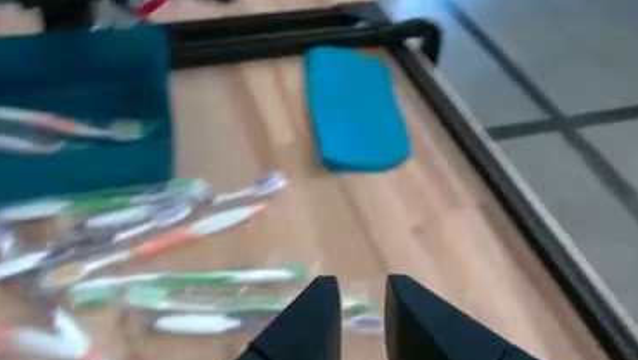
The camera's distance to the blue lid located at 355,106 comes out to 618 millimeters.
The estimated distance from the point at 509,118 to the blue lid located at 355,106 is 1611 millimeters.
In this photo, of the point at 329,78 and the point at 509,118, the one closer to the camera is the point at 329,78.
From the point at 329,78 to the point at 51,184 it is 318 millimeters.
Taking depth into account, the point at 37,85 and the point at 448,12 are 2297 millimeters apart.
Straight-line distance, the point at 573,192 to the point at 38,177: 1715 millimeters.
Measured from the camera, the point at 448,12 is 2607 millimeters away.
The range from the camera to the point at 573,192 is 1817 millimeters.
